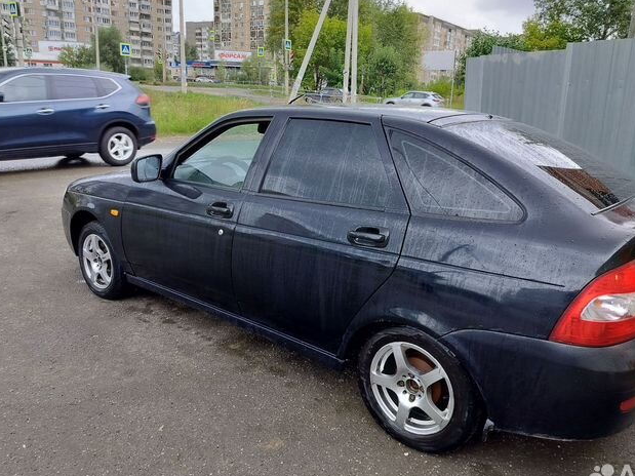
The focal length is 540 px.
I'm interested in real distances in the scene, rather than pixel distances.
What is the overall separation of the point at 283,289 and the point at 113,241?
1811mm

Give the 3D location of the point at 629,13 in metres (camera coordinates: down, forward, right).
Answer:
(-15.50, 36.77, 21.56)

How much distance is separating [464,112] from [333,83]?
4325 cm

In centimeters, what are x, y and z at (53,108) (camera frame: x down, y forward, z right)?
(-225, 943, -456)

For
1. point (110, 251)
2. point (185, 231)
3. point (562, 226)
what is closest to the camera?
point (562, 226)

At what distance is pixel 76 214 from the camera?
4.46 meters

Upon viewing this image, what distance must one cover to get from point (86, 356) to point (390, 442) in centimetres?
202

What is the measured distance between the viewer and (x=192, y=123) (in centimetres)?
1810

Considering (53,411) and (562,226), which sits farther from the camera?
(53,411)

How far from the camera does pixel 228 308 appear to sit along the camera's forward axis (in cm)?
335

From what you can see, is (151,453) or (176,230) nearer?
(151,453)

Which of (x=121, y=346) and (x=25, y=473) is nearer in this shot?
(x=25, y=473)

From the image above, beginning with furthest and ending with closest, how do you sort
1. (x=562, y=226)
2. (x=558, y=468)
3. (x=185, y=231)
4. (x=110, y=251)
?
(x=110, y=251) → (x=185, y=231) → (x=558, y=468) → (x=562, y=226)

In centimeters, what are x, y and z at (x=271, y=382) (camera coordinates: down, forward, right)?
(84, 320, -27)

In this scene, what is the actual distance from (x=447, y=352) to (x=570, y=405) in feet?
1.66

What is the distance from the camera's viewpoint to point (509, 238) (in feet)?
7.14

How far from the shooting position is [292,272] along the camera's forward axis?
2.86 meters

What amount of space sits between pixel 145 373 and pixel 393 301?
66.4 inches

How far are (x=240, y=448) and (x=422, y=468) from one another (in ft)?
2.79

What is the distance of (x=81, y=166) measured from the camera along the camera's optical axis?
10.7 meters

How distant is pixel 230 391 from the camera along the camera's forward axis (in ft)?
10.2

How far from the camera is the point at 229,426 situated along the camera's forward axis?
278 cm

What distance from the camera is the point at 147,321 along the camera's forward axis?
402 cm
